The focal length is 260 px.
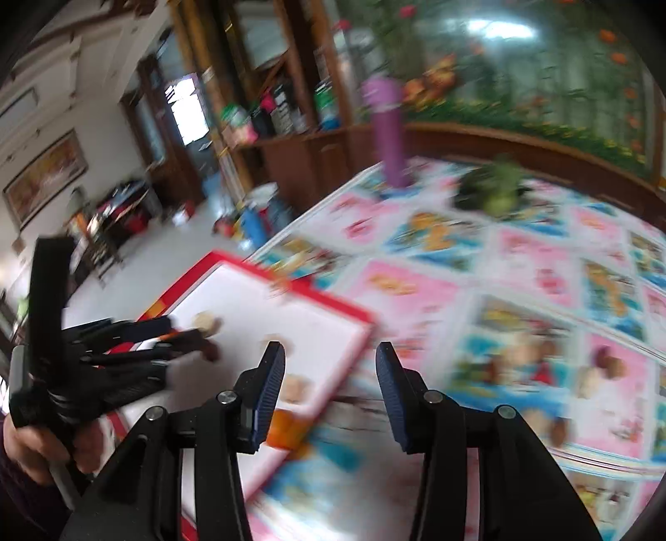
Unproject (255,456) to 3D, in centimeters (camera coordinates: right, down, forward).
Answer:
(-6.0, 14.2, 16.7)

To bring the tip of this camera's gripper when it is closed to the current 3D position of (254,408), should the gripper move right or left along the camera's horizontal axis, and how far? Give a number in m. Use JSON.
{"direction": "left", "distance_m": 0.024}

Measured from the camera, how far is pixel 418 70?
0.865 metres

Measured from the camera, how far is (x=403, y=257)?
31.8cm

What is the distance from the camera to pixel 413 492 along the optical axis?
0.425ft

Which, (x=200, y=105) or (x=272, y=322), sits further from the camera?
(x=200, y=105)

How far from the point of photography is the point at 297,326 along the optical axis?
26.4 cm

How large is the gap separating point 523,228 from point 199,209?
3.500 m

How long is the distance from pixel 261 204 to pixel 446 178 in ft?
4.877

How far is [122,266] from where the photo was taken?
2438mm

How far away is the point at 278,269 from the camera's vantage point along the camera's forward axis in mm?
346

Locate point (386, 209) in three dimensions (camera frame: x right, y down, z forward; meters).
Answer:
(0.096, -0.124, 0.420)

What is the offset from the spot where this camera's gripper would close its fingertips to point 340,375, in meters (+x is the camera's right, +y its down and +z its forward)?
(0.008, 0.044, 0.080)

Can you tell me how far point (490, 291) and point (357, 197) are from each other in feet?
1.000

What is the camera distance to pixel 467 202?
0.357m

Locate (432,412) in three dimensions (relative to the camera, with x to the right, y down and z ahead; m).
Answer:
(0.032, 0.041, 0.069)

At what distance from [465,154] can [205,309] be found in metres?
1.224

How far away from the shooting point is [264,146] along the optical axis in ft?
4.890

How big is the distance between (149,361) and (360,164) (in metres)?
1.485

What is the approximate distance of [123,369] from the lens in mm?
107

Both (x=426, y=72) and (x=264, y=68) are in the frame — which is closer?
(x=426, y=72)

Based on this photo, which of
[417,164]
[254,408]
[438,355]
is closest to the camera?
[254,408]

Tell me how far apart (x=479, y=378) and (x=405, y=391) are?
15.0 cm

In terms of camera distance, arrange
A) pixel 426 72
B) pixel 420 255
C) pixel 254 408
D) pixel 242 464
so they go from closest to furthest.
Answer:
pixel 254 408
pixel 242 464
pixel 420 255
pixel 426 72

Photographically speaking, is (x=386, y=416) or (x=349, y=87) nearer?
(x=386, y=416)

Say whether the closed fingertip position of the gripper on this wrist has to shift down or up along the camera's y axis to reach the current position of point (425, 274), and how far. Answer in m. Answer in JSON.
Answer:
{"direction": "up", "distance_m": 0.045}

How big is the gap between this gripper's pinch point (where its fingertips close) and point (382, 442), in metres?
0.102
